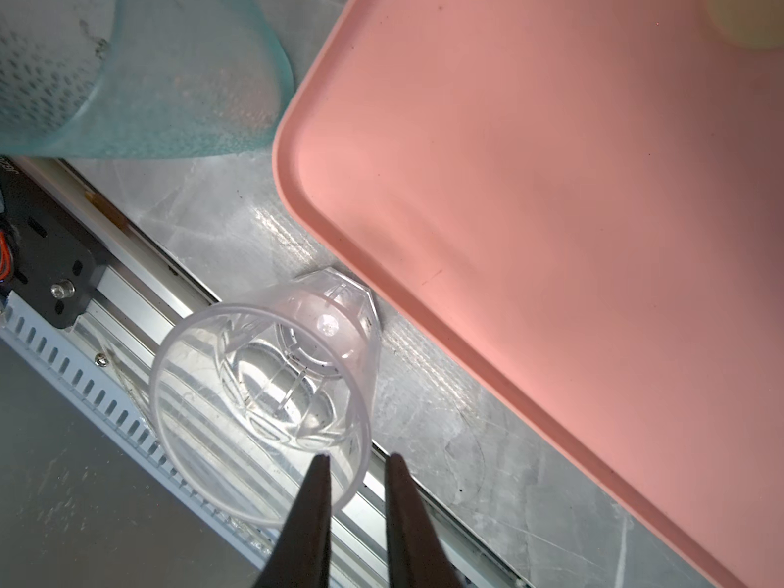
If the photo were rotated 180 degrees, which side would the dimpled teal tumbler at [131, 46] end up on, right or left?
right
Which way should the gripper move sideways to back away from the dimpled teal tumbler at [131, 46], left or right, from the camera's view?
right
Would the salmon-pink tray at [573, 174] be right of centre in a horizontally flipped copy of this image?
no
